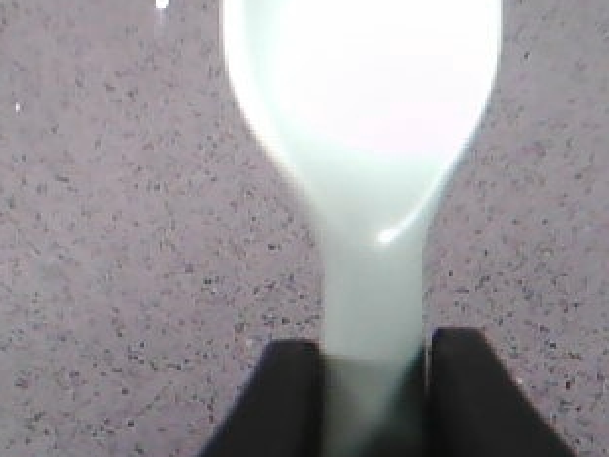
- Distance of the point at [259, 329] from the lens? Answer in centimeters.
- 42.2 centimeters.
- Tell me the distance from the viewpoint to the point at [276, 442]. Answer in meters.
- 0.092 meters.
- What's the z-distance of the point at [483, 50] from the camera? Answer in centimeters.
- 11.1 centimeters.
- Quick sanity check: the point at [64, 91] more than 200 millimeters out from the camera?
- Yep.
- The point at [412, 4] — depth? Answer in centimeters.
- 10.5 centimeters.
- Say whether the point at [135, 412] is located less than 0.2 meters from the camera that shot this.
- Nope.
